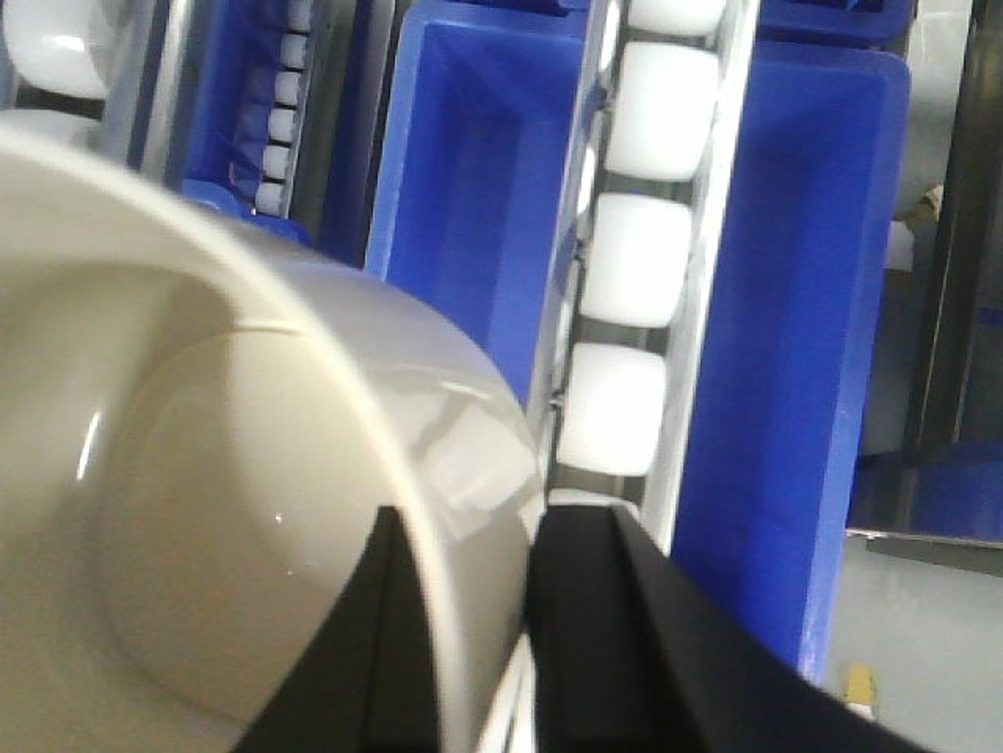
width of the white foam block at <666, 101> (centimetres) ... 2.3
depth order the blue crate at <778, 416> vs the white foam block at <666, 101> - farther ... blue crate
